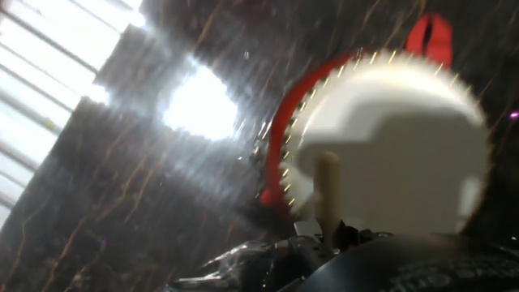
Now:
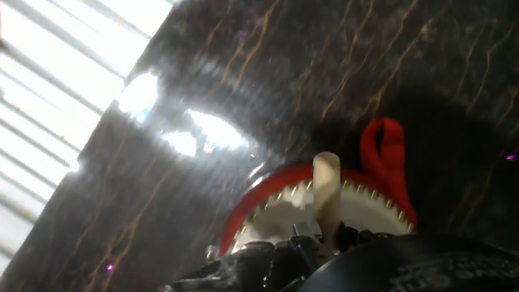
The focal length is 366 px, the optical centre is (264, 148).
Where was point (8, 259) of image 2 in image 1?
[30, 174]
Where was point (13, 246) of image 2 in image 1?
[35, 159]
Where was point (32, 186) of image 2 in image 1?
[57, 94]
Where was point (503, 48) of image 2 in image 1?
out of view
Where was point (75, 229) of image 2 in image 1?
[104, 140]
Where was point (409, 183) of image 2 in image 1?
hidden
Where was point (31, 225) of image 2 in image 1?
[55, 136]
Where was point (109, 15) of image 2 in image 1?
out of view
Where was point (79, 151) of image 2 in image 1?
[107, 56]
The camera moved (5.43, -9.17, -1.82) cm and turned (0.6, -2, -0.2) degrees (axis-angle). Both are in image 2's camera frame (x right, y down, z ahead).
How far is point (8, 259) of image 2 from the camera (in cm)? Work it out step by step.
Same point in image 1: (30, 174)
Lens distortion: small
Corrected for the turn = (30, 174) rotated by (-0.6, 2, 0.2) degrees = (47, 176)
Parallax in y = 176 - 259 = -83 px
Pixels from centre = 176 - 148 = 28 px
Depth = (focal length * move down - pixels from centre * move ahead) / parallax = (366 * (-9.17) - 28 * (-1.82)) / (-83) = (-3356.22 - (-50.96)) / (-83) = -3305.26 / (-83) = 39.8 cm
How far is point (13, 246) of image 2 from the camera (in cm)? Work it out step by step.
Same point in image 1: (35, 159)
Lens distortion: small
Corrected for the turn = (35, 159) rotated by (-0.6, 2, 0.2) degrees = (52, 162)
Parallax in y = 162 - 246 = -84 px
Pixels from centre = 162 - 148 = 14 px
Depth = (focal length * move down - pixels from centre * move ahead) / parallax = (366 * (-9.17) - 14 * (-1.82)) / (-84) = (-3356.22 - (-25.48)) / (-84) = -3330.74 / (-84) = 39.7 cm
